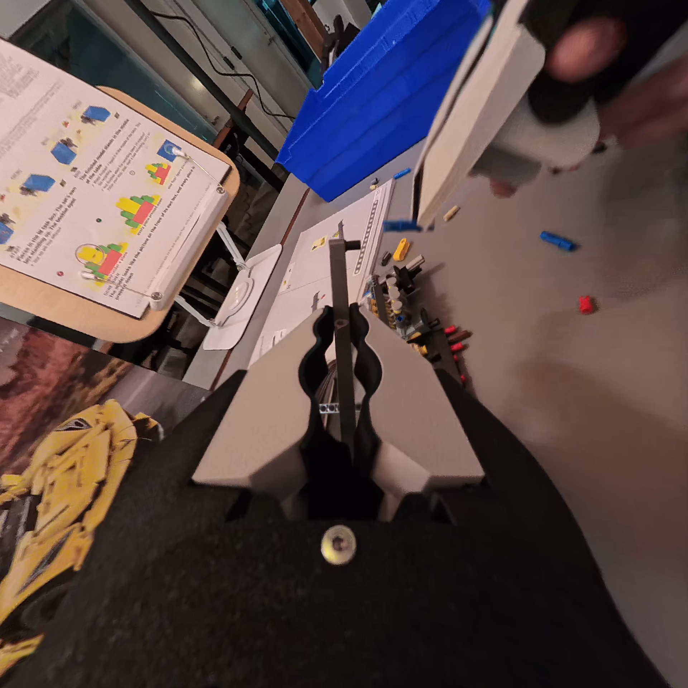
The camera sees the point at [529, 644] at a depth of 4.0 cm.
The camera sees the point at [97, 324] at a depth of 37.3 cm.
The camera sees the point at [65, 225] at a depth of 37.5 cm.
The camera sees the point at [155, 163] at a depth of 43.0 cm.
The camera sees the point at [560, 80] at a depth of 10.6 cm.
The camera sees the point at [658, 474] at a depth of 12.1 cm.
